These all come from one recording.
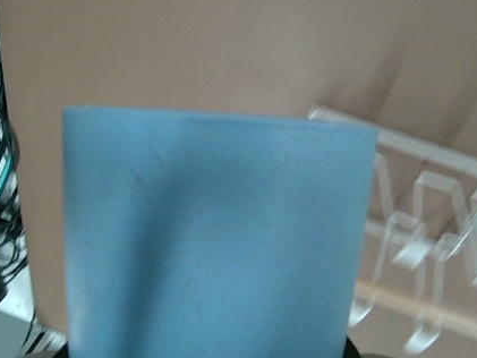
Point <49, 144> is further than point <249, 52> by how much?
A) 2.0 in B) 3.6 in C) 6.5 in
C) 6.5 in
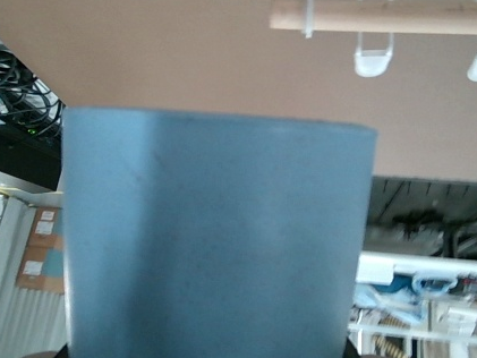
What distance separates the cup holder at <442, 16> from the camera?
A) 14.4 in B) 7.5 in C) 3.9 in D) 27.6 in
B) 7.5 in
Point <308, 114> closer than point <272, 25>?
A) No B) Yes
A) No
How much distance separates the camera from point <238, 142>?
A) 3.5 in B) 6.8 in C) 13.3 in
A) 3.5 in
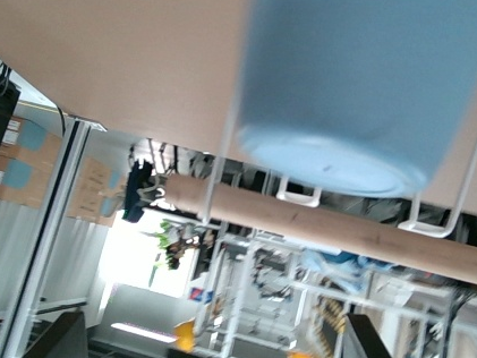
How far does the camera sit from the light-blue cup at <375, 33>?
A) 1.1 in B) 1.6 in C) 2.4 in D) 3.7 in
D) 3.7 in
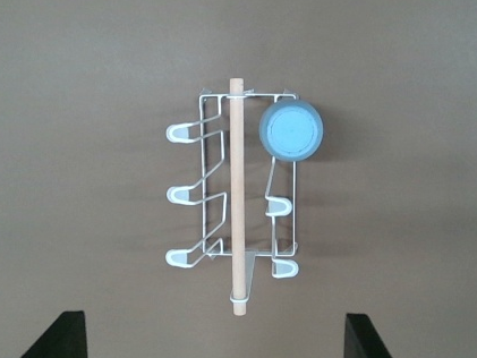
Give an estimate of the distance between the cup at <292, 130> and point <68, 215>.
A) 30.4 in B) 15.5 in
B) 15.5 in
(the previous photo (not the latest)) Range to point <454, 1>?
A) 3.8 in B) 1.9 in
A) 3.8 in
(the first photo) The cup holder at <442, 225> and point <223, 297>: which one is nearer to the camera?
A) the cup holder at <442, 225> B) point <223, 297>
B) point <223, 297>
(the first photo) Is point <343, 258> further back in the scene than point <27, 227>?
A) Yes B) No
B) No
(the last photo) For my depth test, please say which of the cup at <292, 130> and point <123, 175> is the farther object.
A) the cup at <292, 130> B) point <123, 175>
B) point <123, 175>
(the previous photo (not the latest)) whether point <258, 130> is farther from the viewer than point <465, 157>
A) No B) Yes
A) No
